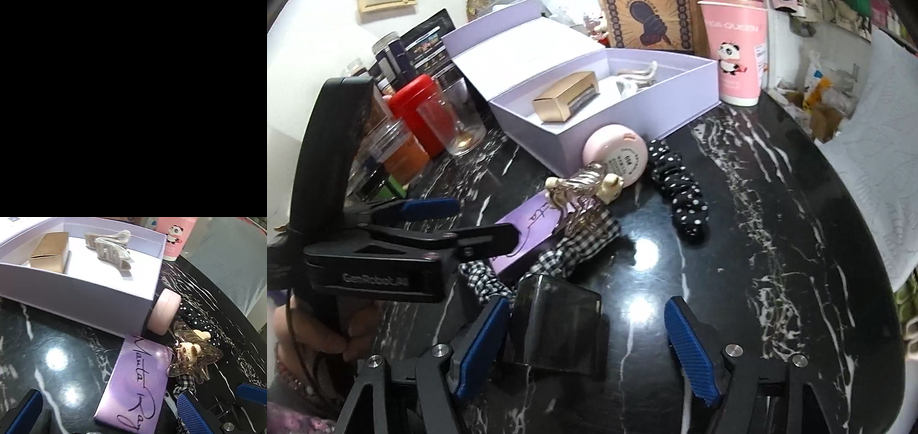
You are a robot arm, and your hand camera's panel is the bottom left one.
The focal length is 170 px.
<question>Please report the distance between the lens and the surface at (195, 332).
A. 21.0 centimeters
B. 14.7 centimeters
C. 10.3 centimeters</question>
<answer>B.</answer>
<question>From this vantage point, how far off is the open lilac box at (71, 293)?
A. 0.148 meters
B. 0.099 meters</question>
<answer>A.</answer>
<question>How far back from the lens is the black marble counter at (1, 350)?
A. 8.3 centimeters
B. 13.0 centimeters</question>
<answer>B.</answer>
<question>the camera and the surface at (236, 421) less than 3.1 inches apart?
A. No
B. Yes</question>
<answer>A.</answer>
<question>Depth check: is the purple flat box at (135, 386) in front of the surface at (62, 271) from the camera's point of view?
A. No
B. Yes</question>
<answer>B.</answer>
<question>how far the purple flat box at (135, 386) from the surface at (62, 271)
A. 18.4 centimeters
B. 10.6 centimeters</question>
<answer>A.</answer>
